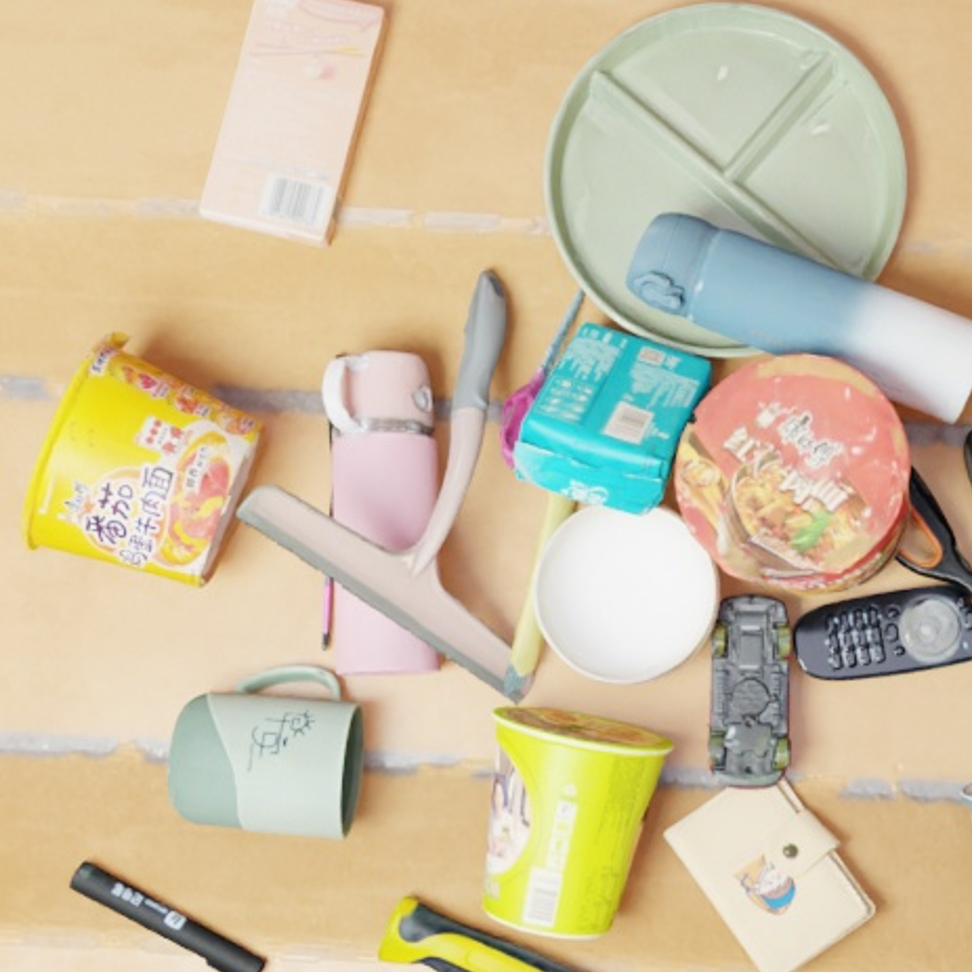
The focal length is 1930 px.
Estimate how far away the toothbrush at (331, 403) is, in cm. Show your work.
Edge pixels: (332, 357), (319, 646)
True size parallel to the image plane ≈ 18.3 cm
Size in pixels = √((332 - 319)² + (646 - 357)²) = 289 px
Distance = focal length · true size / size in pixels = 1930 · 18.3 / 289 = 122.2 cm
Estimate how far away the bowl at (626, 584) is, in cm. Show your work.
Edge pixels: (531, 595), (719, 595)
True size parallel to the image plane ≈ 11.6 cm
Size in pixels = 719 - 531 = 188 px
Distance = focal length · true size / size in pixels = 1930 · 11.6 / 188 = 119.1 cm
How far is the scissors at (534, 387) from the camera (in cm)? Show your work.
Edge pixels: (579, 290), (502, 455)
True size parallel to the image plane ≈ 11.4 cm
Size in pixels = √((579 - 502)² + (455 - 290)²) = 182 px
Distance = focal length · true size / size in pixels = 1930 · 11.4 / 182 = 120.9 cm
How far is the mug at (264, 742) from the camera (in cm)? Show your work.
Edge pixels: (168, 752), (362, 752)
True size parallel to the image plane ≈ 12.0 cm
Size in pixels = 362 - 168 = 194 px
Distance = focal length · true size / size in pixels = 1930 · 12.0 / 194 = 119.4 cm
